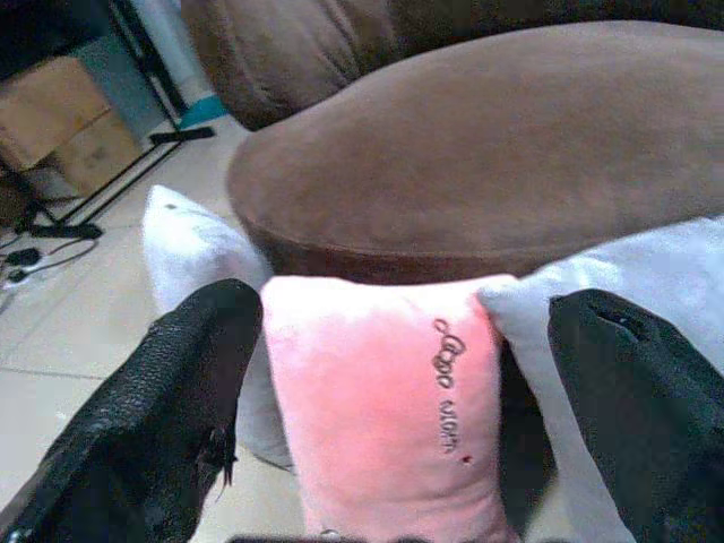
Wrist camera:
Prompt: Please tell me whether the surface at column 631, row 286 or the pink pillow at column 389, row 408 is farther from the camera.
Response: pink pillow at column 389, row 408

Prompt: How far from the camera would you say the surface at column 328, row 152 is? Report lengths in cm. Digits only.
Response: 53.9

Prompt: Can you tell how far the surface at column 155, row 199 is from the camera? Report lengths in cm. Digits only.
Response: 62.1

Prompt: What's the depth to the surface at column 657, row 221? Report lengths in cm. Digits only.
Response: 37.2

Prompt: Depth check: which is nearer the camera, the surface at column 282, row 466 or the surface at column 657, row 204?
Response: surface at column 657, row 204

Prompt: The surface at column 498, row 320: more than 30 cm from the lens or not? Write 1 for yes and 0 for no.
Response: 1

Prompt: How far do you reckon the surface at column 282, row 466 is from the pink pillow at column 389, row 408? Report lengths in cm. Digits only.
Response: 36.6

